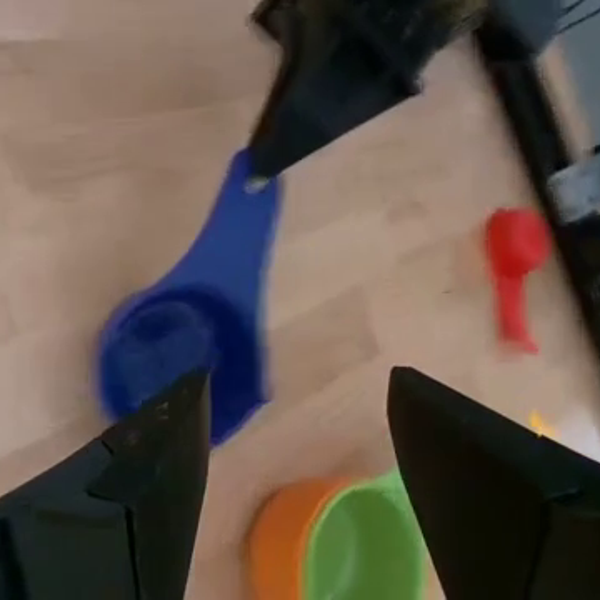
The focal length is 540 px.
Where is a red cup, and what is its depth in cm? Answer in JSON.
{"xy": [512, 265], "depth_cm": 46.5}
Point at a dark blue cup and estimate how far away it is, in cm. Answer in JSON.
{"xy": [190, 325], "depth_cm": 26.7}
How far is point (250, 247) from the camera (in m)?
0.255
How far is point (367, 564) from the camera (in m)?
0.299
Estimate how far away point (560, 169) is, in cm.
54.2
